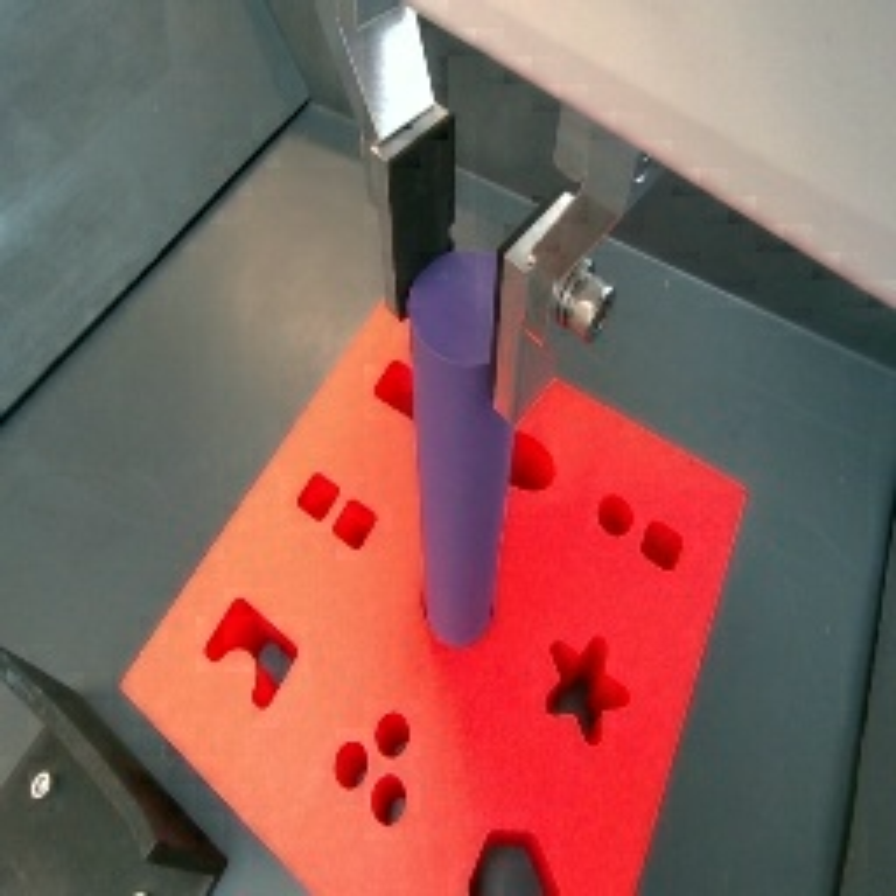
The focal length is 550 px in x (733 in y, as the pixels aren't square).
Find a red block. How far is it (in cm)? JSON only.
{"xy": [299, 670], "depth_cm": 25.3}
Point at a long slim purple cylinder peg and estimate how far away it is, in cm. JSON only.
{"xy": [463, 439], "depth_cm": 15.4}
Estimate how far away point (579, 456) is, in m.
0.294
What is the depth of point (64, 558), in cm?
33.9
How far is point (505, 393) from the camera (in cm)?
12.8
